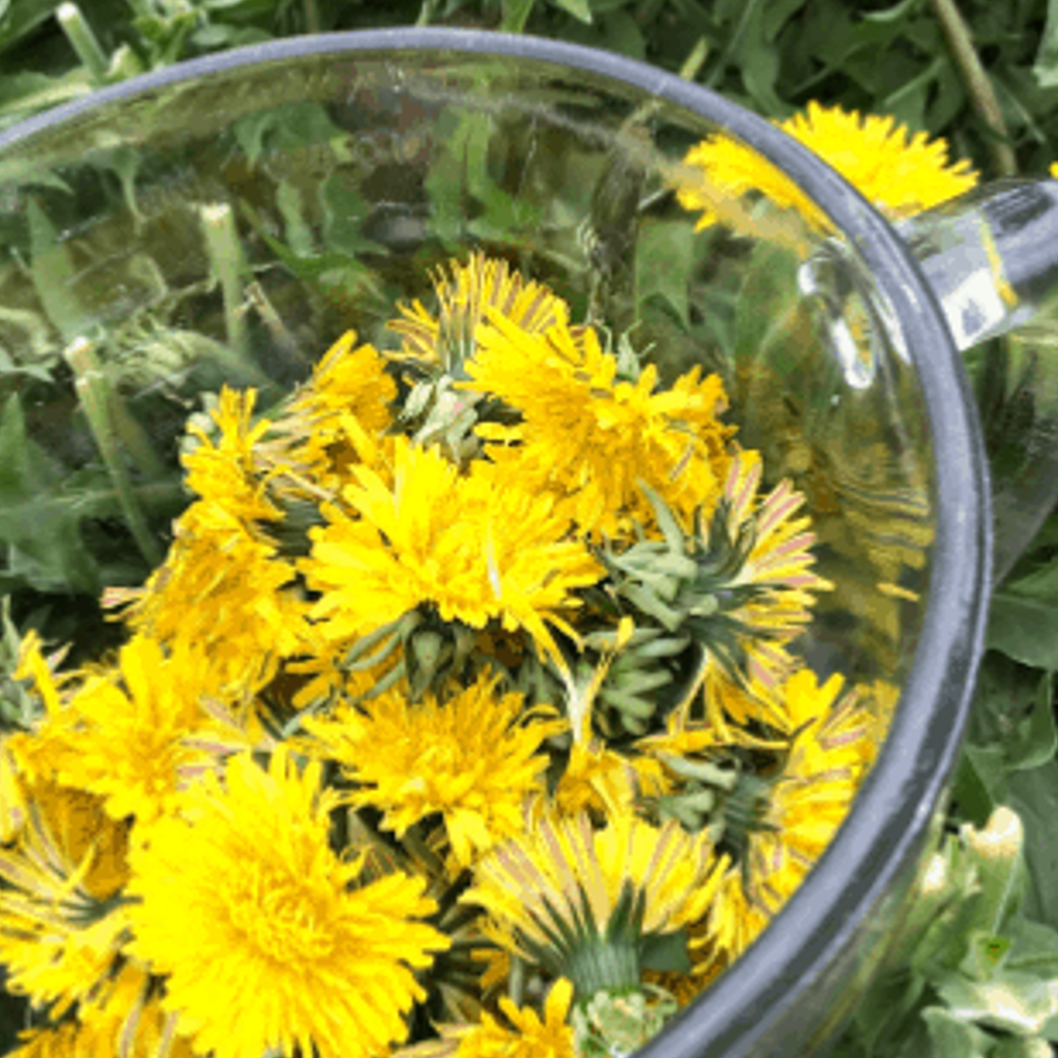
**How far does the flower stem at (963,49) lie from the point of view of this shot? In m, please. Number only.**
0.499

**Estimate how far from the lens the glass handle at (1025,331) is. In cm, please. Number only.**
35.7

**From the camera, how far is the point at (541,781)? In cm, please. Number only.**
33.2

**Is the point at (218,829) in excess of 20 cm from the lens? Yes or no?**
yes

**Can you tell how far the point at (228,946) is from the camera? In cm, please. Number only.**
31.0

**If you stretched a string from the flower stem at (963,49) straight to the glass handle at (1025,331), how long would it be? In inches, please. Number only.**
6.1

